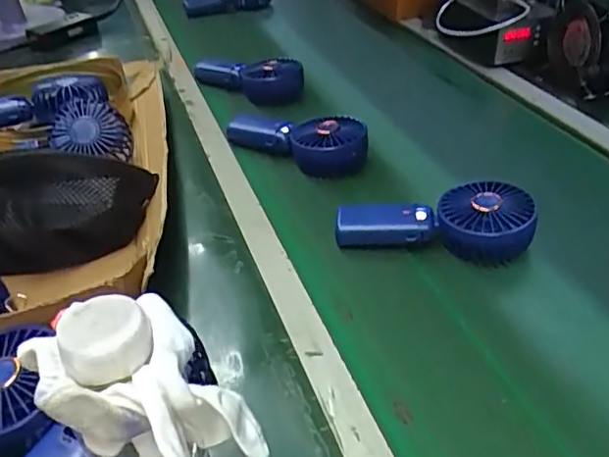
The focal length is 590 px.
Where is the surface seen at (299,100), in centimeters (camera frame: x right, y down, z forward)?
(-0.7, -19.3, 88.4)

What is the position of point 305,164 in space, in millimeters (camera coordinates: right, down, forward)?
(1, -74, 671)

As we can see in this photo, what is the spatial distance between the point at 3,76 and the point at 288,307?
1.711ft

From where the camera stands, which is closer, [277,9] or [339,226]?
[339,226]

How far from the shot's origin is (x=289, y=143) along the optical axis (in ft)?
2.333

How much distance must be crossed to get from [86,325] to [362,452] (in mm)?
203

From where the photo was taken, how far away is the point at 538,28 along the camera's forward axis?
85.5 cm

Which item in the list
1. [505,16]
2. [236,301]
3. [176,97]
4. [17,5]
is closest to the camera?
[236,301]

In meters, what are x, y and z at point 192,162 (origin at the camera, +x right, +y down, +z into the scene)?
(-0.126, -0.075, 0.661)

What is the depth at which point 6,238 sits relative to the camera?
484mm

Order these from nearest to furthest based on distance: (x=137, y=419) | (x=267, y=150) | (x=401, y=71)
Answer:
(x=137, y=419)
(x=267, y=150)
(x=401, y=71)

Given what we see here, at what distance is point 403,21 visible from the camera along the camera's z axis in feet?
3.561

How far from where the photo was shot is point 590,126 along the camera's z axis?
29.75 inches

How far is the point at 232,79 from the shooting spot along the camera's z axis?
85.5 cm

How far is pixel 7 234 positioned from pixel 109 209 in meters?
0.088

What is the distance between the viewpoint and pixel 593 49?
2.517 ft

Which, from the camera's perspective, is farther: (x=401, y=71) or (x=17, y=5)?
(x=401, y=71)

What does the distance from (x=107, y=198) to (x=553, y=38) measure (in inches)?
26.30

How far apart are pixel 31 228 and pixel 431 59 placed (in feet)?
2.516

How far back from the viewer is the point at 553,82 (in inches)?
33.14

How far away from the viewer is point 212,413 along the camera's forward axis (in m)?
0.290

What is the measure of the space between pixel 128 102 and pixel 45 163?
28.1 cm

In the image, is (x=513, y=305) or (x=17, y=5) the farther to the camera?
(x=17, y=5)
